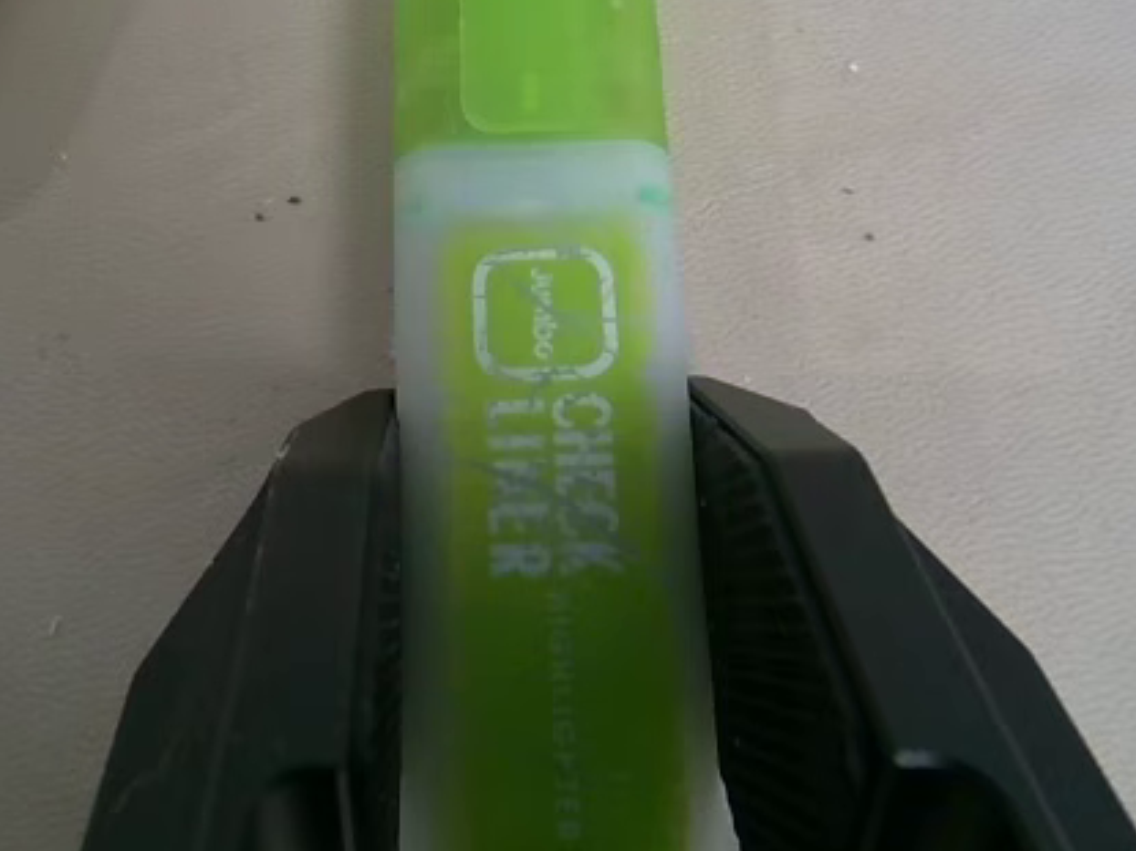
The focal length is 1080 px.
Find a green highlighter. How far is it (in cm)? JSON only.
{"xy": [548, 469], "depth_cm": 8.3}
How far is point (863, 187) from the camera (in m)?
0.112
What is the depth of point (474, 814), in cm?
7.7
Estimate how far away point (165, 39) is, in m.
0.117
